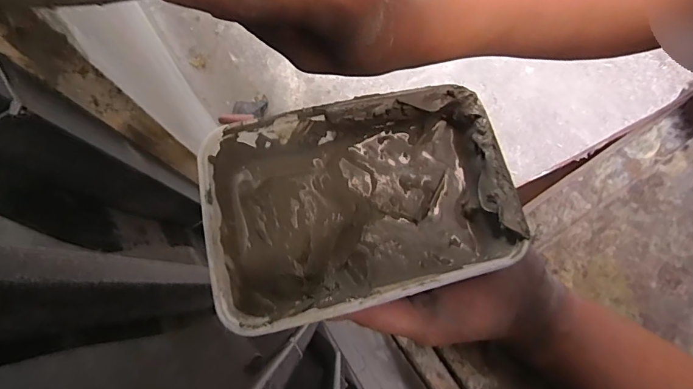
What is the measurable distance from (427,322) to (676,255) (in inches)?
8.99

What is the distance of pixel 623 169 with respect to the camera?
35.9 cm

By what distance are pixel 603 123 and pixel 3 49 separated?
53.62 inches

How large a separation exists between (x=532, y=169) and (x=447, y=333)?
1025mm

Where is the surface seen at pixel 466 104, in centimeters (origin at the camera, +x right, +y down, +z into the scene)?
(7.4, -5.6, 27.0)

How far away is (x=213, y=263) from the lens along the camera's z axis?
22.6cm

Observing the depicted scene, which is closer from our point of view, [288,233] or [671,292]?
[288,233]

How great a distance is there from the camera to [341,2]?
232 millimetres

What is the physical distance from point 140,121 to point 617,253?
1.259 ft

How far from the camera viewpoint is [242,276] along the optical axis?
253 mm

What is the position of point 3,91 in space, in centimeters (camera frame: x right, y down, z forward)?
(-15.2, -4.6, 19.3)

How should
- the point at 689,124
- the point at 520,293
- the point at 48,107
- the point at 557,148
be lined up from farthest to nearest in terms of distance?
1. the point at 557,148
2. the point at 689,124
3. the point at 520,293
4. the point at 48,107

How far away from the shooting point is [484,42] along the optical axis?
0.320 m

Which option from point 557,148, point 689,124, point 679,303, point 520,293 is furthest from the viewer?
point 557,148

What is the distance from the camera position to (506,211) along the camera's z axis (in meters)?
0.241

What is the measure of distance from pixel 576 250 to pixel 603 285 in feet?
0.105

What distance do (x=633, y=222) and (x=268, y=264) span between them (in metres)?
0.282

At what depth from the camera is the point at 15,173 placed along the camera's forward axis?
0.236 meters

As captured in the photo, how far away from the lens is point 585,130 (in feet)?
4.032

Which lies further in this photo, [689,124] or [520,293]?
[689,124]

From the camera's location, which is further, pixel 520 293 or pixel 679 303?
pixel 679 303

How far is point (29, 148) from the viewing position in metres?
0.228

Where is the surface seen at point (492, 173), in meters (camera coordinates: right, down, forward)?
(0.085, -0.012, 0.253)
